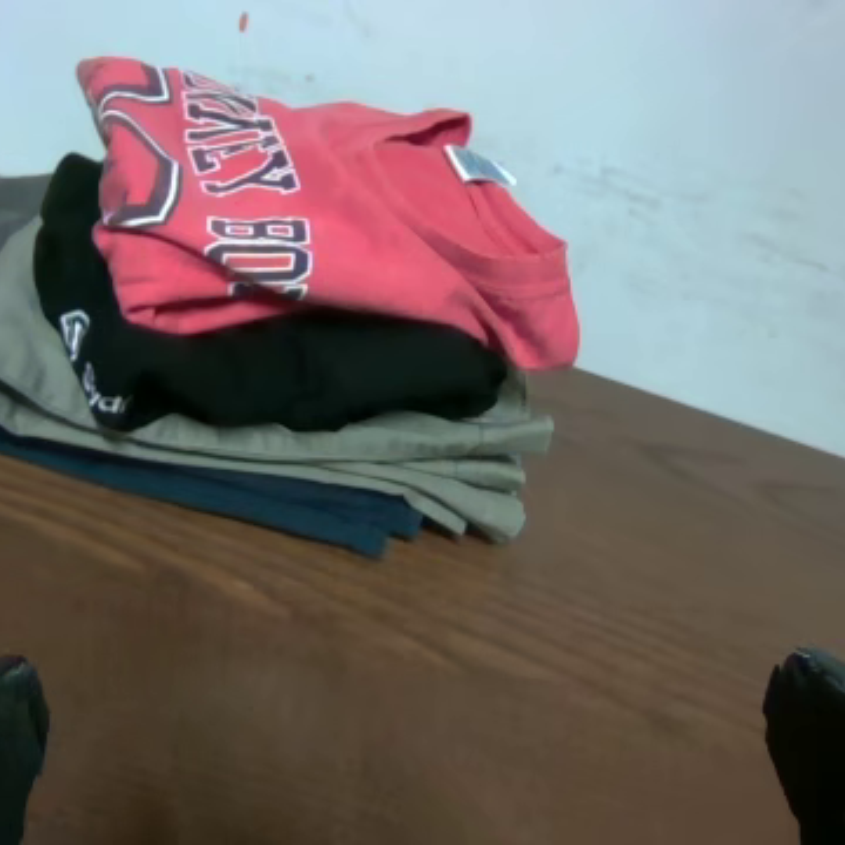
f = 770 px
Prompt: Where do I need to move, side to side and up and down, to be pointing at the red fabric near <280, 210>? Tell me briefly.
Response: It needs 2.3 inches left and 0.3 inches up.

Prompt: Which side would I find the black garment near <322, 367> on relative to my fingers, left or right? Tell me briefly.
Response: Left.

Prompt: Distance from the jaw tips to the black garment near <322, 367> along the approach axis? Tell me briefly.
Response: I'd say 9.7 inches.

